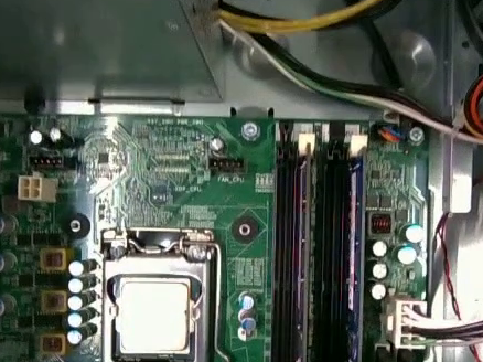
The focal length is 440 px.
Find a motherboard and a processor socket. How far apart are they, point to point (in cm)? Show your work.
Motherboard: at (167, 177), depth ≈ 19.4 cm
Processor socket: at (156, 313), depth ≈ 18.8 cm
Difference in the image plane ≈ 6.0 cm
Depth difference = 19.4 − 18.8 = 0.6 cm
Straight-line distance = √(difference in the image plane² + depth difference²) = √(6.0² + 0.6²) = 6.0 cm
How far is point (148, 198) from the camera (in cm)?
19.4
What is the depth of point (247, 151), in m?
0.194
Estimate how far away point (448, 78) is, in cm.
20.1
